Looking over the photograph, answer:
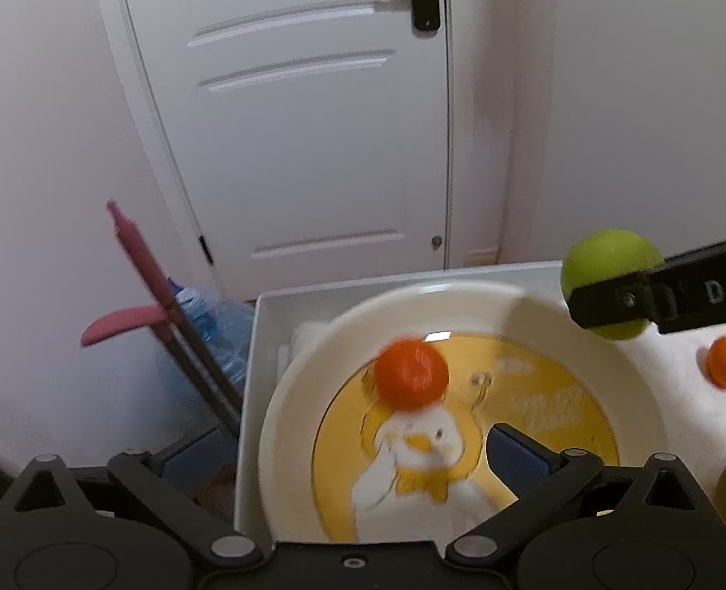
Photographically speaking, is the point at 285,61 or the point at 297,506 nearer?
the point at 297,506

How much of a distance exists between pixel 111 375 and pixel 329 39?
0.907 m

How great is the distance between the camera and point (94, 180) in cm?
72.6

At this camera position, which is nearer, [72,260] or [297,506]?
[297,506]

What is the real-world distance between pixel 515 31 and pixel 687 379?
993 mm

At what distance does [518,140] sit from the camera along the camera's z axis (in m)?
1.038

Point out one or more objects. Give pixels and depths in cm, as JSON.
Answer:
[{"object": "blurred orange tangerine", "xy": [411, 375], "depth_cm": 19.5}]

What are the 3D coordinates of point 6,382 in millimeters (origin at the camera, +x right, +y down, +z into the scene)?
(-520, 111, 418)

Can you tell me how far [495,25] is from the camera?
83.9 centimetres

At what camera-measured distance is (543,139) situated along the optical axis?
898 mm

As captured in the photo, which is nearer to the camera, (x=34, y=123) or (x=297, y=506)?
(x=297, y=506)

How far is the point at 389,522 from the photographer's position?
0.168m

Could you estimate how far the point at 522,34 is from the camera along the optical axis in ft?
2.724

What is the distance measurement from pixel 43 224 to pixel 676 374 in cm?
86.4

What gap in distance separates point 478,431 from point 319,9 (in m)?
0.978

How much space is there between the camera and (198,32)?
79.2 cm

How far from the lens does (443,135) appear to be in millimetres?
1059

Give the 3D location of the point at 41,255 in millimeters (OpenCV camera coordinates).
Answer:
(-549, -83, 544)
